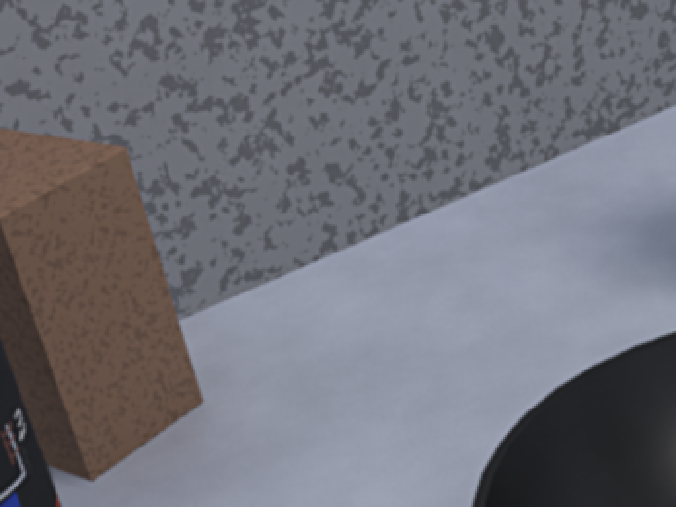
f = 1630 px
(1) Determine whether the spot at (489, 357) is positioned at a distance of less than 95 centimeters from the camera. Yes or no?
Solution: yes
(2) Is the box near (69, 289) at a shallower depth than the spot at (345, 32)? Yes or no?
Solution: yes
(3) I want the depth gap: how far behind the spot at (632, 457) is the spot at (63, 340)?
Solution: 7.0 centimeters
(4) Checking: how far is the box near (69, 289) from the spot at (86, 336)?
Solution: 1.7 centimeters
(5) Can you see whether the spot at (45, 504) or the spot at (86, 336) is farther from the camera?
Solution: the spot at (86, 336)
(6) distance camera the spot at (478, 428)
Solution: 48.7 centimeters
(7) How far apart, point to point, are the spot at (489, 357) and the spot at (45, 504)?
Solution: 16.1 centimeters
